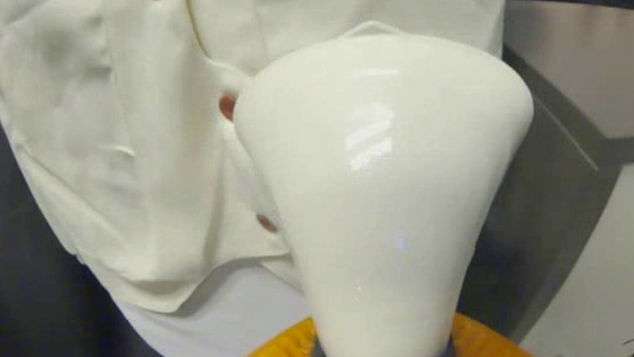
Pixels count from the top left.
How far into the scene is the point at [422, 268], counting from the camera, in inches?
3.8

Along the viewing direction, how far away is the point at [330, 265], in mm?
105

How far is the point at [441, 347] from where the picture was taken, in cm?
9.9

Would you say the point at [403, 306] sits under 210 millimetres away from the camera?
Yep.

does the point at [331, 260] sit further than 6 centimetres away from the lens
Yep.

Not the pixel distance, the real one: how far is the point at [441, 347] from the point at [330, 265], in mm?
48

